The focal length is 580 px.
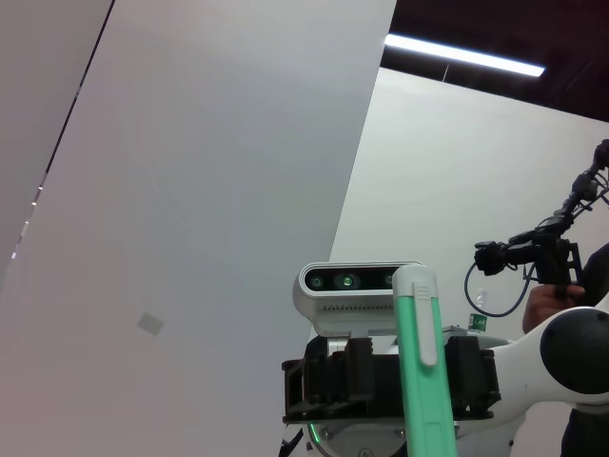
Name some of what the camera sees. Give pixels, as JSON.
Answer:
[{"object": "art knife", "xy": [422, 381]}]

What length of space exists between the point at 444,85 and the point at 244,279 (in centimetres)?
259.4

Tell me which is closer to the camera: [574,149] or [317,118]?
[317,118]

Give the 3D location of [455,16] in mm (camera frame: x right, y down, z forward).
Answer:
(1015, -1391, 3787)

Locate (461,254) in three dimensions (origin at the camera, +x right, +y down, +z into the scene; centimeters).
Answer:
(79.9, 11.5, 284.3)

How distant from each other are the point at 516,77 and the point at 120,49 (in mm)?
3893

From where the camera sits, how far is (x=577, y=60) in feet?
12.473

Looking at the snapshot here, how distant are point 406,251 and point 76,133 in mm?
2179

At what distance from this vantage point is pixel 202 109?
2.721ft

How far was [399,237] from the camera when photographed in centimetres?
282.2

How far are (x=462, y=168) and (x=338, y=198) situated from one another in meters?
2.310

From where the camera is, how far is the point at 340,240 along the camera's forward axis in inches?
109.15

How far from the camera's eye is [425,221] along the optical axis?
2862mm

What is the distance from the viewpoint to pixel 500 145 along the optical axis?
3.040 m

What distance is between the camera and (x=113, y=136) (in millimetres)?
811

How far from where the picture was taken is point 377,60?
34.13 inches

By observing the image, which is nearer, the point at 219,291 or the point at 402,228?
the point at 219,291

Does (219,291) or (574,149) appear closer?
(219,291)
